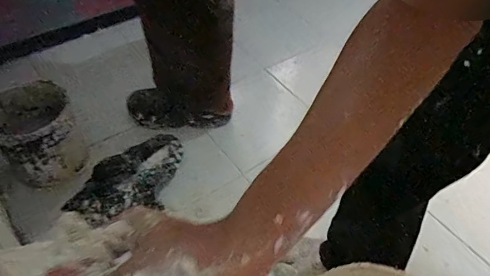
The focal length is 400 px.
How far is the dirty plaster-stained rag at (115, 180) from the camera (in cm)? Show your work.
Edges: (61, 209), (183, 155)
True size ~ 31.5 cm
Size in pixels = sqrt((183 - 61)**2 + (209 - 155)**2) = 133 px
Distance from the camera = focal length * true size / size in pixels = 400 * 31.5 / 133 = 94.7 cm
